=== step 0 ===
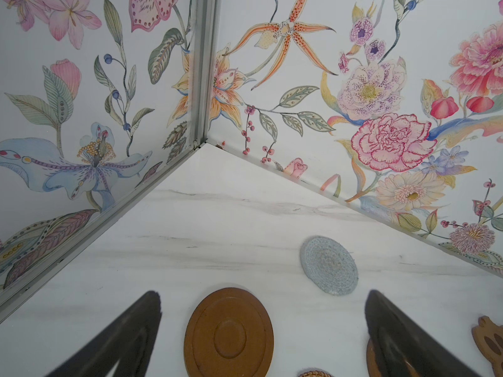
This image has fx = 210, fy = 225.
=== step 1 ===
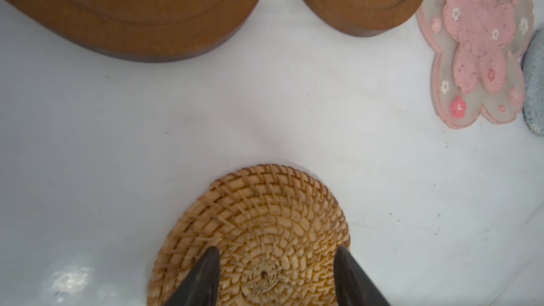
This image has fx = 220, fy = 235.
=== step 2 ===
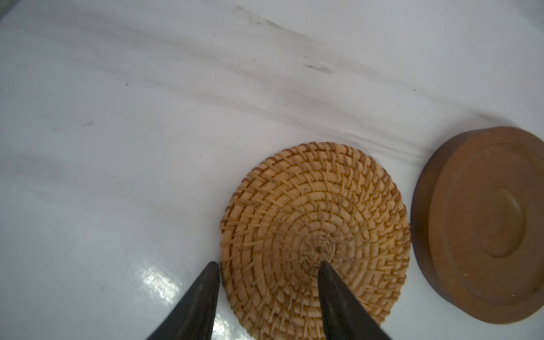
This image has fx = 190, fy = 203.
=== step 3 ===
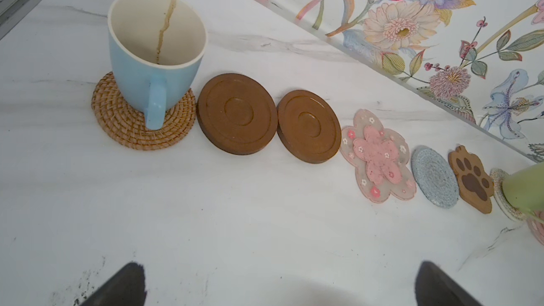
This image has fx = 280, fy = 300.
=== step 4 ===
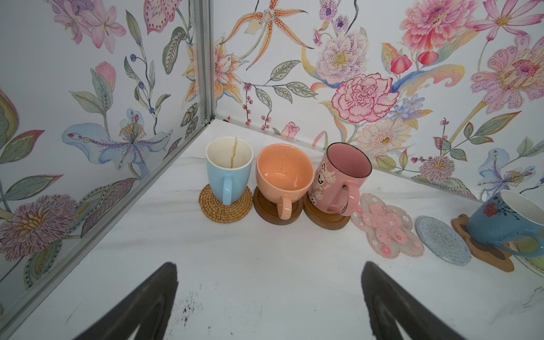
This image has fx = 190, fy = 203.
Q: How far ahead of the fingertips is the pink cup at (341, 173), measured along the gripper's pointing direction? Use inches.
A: approx. 8.8 inches
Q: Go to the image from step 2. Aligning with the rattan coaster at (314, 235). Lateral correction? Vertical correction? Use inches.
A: right by 1.0 inches / up by 0.5 inches
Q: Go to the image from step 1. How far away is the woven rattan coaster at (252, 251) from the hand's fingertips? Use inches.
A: approx. 0.9 inches
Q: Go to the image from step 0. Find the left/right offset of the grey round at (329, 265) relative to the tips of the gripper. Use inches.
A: right by 4.8 inches
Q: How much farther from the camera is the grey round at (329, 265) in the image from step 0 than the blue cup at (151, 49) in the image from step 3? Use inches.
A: 2.4 inches
